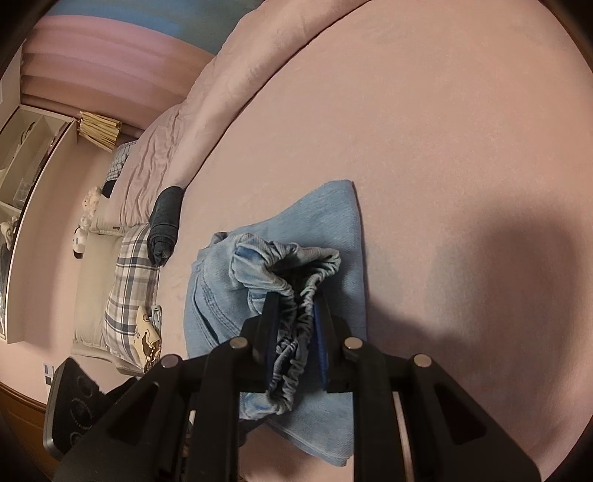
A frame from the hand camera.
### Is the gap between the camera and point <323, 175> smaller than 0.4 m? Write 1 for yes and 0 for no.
1

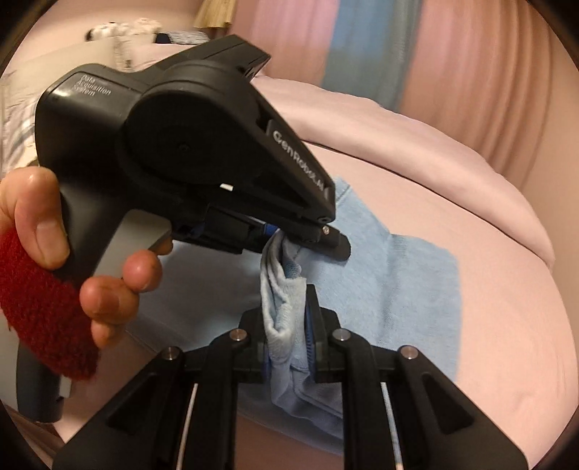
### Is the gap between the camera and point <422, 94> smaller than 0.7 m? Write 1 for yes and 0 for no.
0

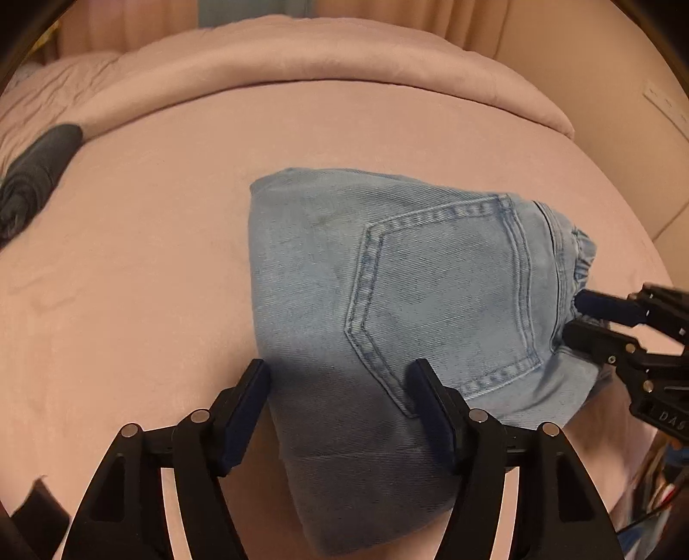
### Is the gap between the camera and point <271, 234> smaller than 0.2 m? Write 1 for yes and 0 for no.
1

